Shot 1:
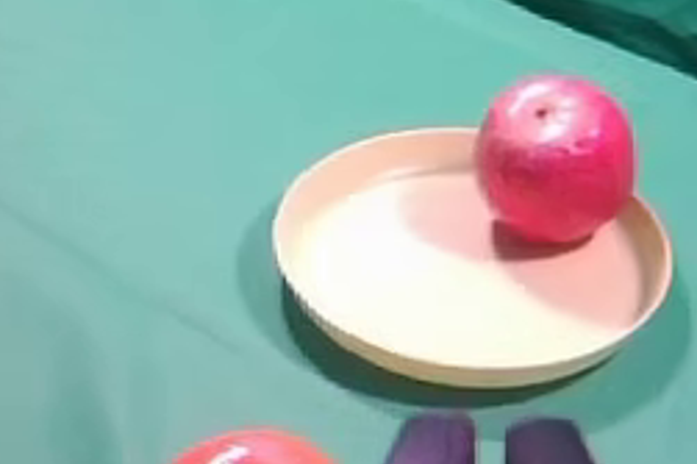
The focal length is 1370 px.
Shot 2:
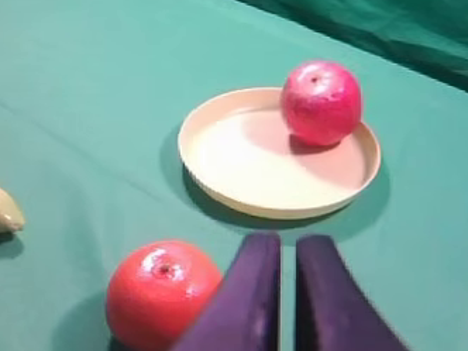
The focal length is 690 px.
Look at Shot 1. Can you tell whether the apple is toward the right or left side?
right
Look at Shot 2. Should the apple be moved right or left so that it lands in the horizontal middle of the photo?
left
